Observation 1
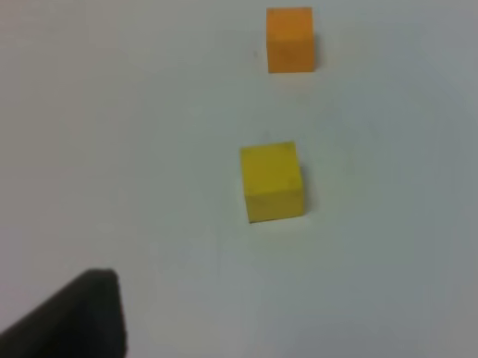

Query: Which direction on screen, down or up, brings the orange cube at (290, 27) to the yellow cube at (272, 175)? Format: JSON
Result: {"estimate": "down"}
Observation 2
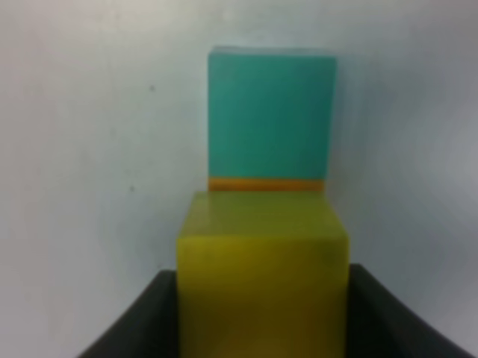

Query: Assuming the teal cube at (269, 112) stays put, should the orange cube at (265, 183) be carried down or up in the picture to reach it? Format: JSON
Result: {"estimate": "up"}
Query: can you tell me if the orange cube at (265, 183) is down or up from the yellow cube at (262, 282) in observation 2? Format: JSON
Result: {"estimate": "up"}
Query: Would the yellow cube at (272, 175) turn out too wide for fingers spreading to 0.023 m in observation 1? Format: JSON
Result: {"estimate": true}
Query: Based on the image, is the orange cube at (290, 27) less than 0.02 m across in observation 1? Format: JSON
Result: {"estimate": false}
